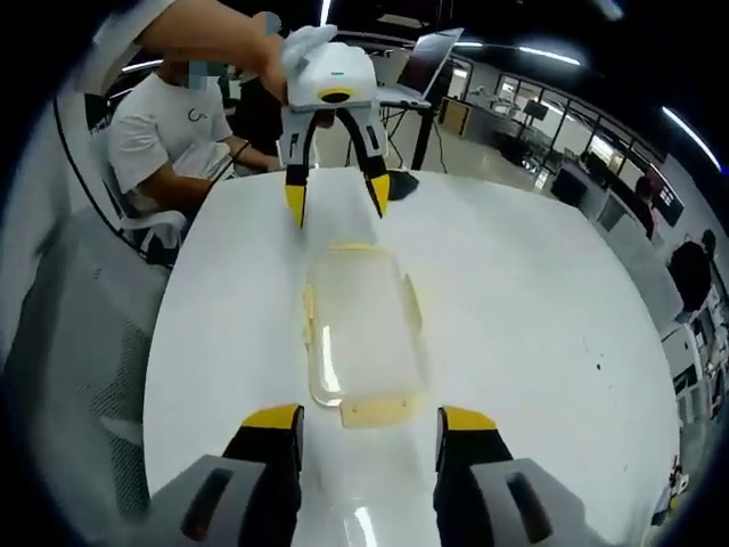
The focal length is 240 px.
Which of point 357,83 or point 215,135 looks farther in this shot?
point 215,135

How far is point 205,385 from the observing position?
0.172 metres

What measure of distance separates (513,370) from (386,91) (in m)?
0.700

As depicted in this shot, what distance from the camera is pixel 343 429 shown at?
172 mm

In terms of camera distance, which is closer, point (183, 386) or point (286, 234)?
point (183, 386)

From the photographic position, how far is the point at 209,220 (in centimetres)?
30.8

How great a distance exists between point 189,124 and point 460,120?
14.195 feet

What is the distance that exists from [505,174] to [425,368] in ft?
11.546

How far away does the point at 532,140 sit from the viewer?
122.13 inches

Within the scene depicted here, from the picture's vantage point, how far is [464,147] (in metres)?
3.085

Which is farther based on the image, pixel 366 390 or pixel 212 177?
pixel 212 177

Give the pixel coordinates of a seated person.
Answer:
[171,131]

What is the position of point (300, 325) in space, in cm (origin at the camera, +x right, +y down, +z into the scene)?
(-6.3, 3.4, 22.6)

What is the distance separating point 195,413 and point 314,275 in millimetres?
193

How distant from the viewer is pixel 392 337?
229 millimetres

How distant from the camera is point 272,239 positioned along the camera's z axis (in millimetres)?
294

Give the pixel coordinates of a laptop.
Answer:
(428, 64)

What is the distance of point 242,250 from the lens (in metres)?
0.277

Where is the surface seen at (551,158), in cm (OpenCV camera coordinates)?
(366.4, -257.3, 311.5)
